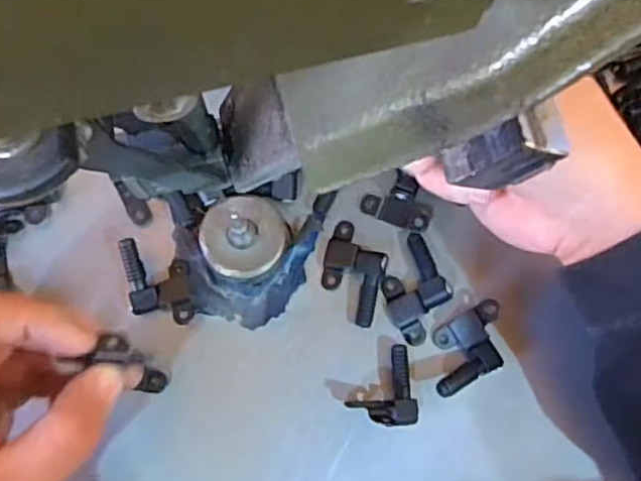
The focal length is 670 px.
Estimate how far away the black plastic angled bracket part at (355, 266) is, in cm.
32.1
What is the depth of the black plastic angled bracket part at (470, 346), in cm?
31.1
